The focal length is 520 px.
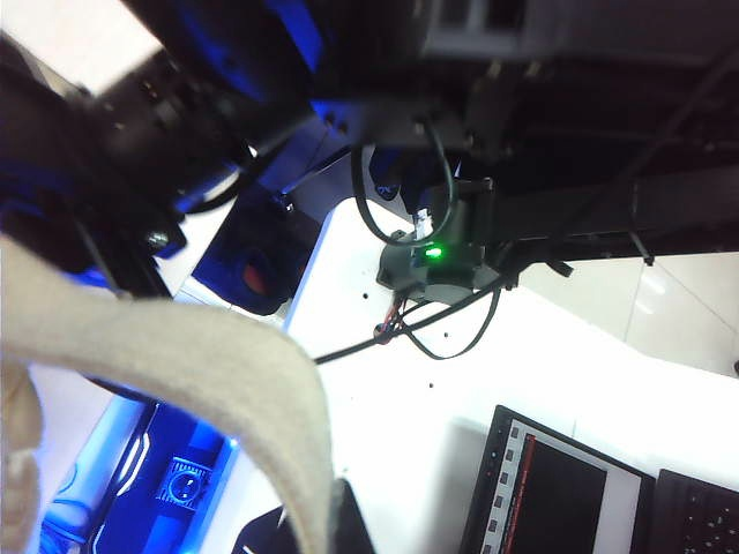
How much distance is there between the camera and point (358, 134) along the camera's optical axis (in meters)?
0.199

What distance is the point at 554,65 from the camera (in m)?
0.173

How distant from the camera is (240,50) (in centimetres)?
17.2

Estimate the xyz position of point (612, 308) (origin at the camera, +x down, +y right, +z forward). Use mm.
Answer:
(111, 851, 1920)

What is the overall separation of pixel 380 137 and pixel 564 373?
463 millimetres

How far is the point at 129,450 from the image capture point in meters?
0.975

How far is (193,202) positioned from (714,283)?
2552 mm

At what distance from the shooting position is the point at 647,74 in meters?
0.174

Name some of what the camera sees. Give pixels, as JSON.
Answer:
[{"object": "beige strap", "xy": [173, 369]}]

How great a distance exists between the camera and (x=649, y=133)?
186 millimetres

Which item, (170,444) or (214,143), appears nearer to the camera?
(214,143)

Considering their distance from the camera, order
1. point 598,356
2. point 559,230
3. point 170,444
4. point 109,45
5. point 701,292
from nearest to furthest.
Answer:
point 559,230
point 109,45
point 598,356
point 170,444
point 701,292

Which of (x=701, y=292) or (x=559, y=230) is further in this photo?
(x=701, y=292)

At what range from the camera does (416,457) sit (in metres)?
0.475

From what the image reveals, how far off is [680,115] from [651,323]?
207.6 cm

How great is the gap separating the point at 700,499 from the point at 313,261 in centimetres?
47.0

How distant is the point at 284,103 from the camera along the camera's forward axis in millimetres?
204

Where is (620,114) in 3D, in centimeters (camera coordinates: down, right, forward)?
(-5.7, 8.3, 18.2)
